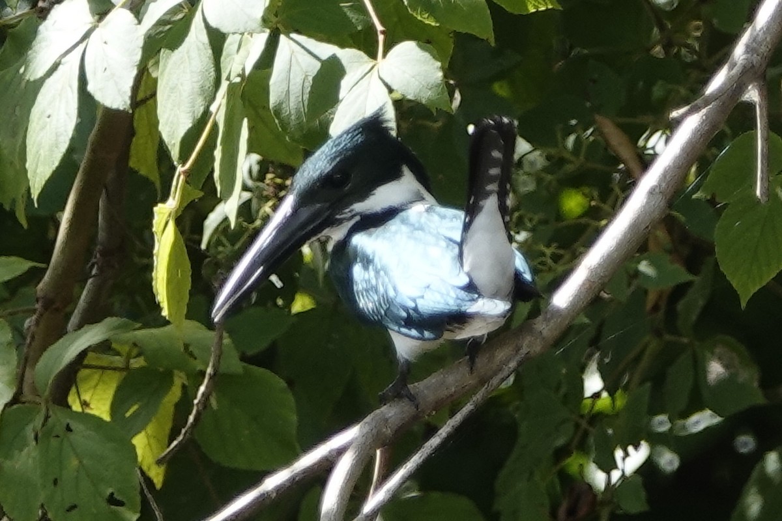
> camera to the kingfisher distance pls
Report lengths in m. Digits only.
0.719
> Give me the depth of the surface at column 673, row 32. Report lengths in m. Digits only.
0.896
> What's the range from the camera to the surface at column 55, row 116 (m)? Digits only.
0.628
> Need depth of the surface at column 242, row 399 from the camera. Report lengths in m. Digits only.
0.754
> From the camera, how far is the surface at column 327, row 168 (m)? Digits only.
0.716
